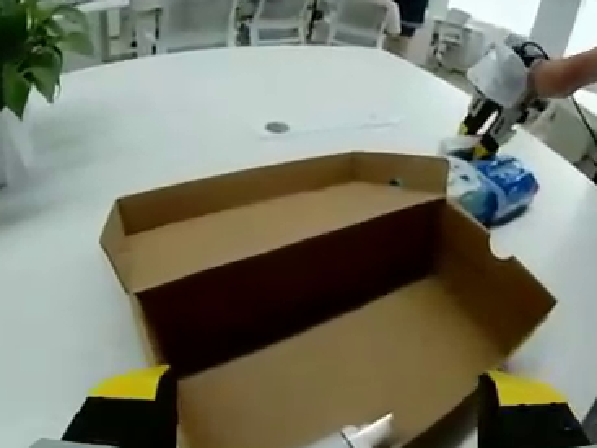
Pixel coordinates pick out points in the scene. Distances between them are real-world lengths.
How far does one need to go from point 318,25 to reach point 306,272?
11.807 feet

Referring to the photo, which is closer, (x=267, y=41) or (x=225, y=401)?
(x=225, y=401)

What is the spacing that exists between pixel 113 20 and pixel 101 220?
3496mm

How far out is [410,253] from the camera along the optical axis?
0.338 m

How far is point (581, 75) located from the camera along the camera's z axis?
299 millimetres

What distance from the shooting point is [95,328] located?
26.5 cm

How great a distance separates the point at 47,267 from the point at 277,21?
9.055 feet

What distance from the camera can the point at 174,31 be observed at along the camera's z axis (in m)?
1.752

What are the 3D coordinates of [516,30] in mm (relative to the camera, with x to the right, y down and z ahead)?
(3071, -2836, 3657)

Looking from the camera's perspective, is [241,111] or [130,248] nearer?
[130,248]

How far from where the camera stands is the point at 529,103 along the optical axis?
0.373 metres

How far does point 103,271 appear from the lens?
0.314 m

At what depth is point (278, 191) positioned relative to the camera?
0.400m

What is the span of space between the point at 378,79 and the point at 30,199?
2.796 ft

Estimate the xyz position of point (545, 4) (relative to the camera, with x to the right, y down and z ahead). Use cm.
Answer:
(334.0, -310.4, 311.2)

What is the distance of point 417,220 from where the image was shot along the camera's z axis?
313 millimetres

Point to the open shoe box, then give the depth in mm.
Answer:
(322,310), 309 mm

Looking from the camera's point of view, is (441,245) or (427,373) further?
(441,245)
